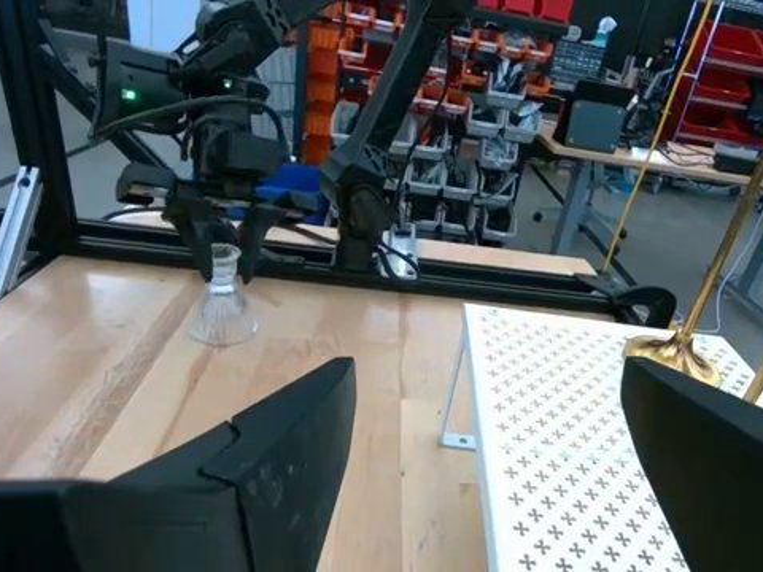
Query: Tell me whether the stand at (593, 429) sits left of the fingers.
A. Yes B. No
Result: B
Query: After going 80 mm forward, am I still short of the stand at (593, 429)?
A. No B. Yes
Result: B
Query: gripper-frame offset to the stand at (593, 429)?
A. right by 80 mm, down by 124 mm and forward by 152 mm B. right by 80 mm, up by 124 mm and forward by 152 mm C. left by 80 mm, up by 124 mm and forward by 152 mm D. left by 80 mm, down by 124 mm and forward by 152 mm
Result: A
